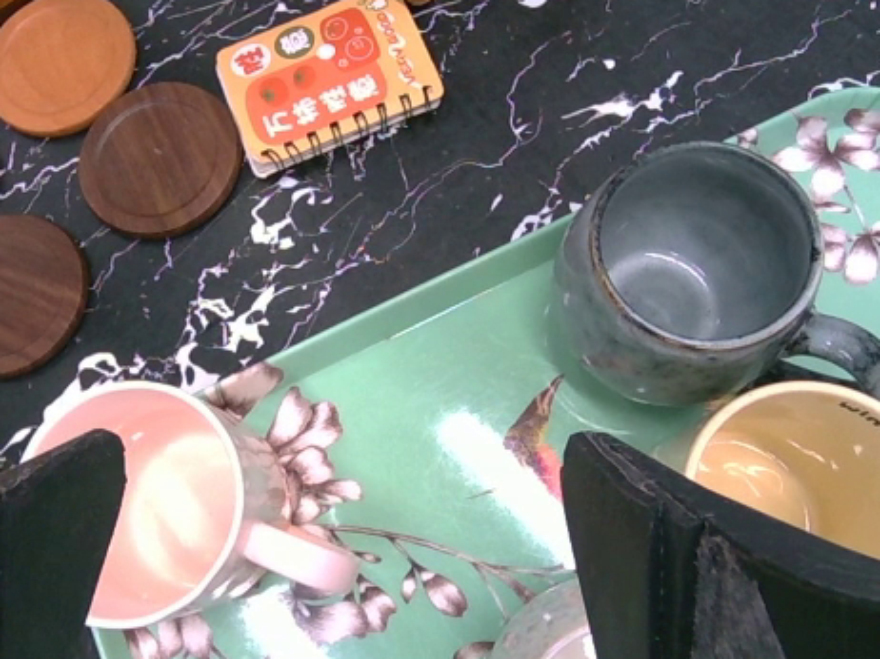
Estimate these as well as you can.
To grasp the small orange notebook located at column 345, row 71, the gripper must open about 10 cm.
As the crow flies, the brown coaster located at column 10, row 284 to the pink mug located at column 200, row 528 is 17 cm.
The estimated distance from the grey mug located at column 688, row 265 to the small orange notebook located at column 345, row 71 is 20 cm.
